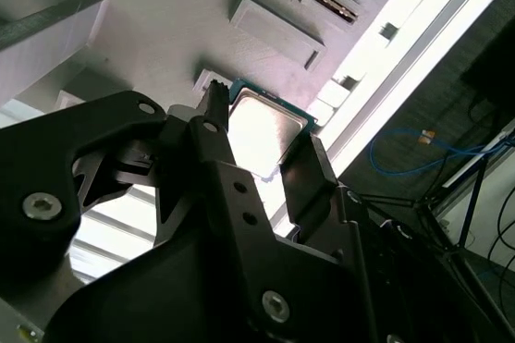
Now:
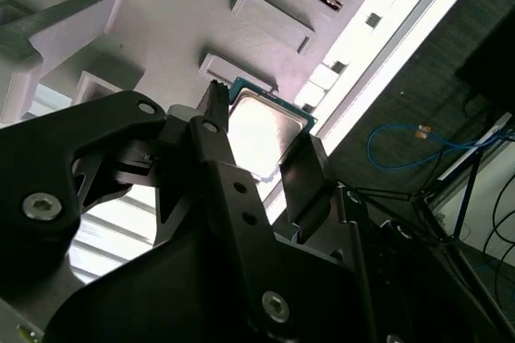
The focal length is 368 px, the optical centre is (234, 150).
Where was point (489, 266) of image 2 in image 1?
[493, 273]
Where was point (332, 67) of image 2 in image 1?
[342, 83]
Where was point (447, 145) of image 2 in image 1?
[451, 151]
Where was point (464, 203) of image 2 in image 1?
[469, 211]
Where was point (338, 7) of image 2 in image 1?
[353, 19]
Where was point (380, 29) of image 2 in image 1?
[397, 41]
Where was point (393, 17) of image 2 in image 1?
[412, 27]
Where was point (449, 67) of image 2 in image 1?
[455, 72]
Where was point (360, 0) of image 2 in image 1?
[376, 10]
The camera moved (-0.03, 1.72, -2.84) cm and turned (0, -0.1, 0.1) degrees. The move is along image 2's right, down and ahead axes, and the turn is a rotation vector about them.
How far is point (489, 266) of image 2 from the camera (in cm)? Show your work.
Same point in image 1: (493, 273)
Lens distortion: small
With the camera's turn undone = (493, 273) rotated by (0, 0.1, -0.1) degrees = (494, 273)
Disparity in y = 273 - 266 = 7 px, too small to triangulate
Estimated depth: about 142.5 cm
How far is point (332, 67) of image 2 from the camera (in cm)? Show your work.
Same point in image 1: (342, 83)
Lens distortion: small
With the camera's turn undone = (342, 83) rotated by (0, 0.1, -0.1) degrees = (343, 83)
Disparity in y = 83 - 67 = 16 px
Pixels from centre = 83 - 150 = -67 px
Depth = (focal length * move down - pixels from centre * move ahead) / disparity = (368 * 1.72 - (-67) * (-2.84)) / 16 = (632.96 - 190.28) / 16 = 442.68 / 16 = 27.7 cm
